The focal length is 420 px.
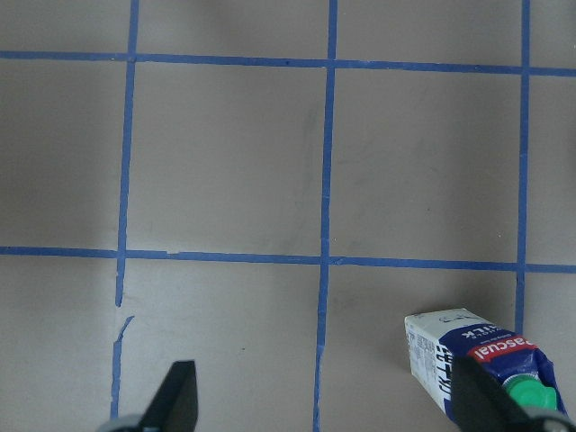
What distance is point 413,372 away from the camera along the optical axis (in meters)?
0.488

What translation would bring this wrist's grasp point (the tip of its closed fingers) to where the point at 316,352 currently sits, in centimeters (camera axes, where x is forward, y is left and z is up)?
(34.2, -2.0, -10.6)

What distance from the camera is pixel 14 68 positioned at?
50.5 centimetres

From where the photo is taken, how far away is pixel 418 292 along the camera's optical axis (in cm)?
50.3

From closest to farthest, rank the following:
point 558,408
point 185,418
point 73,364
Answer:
point 185,418 → point 558,408 → point 73,364

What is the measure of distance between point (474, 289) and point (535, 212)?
0.119 meters

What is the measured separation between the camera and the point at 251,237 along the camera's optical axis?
1.651ft

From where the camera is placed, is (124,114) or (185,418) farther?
(124,114)

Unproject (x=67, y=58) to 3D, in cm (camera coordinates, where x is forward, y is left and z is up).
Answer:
(50.5, 27.0, 19.0)

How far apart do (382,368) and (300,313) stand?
0.391ft

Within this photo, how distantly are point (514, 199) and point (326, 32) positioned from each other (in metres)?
0.303

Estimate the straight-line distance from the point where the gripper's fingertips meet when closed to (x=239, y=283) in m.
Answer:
0.351

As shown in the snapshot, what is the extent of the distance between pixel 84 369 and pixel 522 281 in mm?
538

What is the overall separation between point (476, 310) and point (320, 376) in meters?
0.204

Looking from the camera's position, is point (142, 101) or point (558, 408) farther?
point (142, 101)

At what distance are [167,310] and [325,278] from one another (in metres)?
0.193

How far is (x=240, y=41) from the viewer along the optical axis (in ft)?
1.658

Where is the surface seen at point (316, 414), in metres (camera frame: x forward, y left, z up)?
(0.502, -0.032, -0.238)

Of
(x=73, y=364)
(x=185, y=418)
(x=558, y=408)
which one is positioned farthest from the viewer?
(x=73, y=364)

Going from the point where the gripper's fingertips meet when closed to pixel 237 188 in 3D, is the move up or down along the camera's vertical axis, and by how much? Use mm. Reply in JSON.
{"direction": "up", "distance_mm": 91}

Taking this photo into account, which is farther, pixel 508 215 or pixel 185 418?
pixel 508 215

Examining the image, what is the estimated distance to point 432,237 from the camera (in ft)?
1.653

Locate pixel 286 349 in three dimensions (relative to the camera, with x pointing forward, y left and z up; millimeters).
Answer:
(502, 4, -160)

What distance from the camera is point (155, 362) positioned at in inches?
19.76

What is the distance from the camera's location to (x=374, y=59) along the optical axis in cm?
50.6

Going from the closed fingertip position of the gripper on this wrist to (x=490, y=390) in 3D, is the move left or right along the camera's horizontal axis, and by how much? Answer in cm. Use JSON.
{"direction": "right", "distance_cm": 4.6}

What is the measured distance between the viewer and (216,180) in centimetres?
50.4
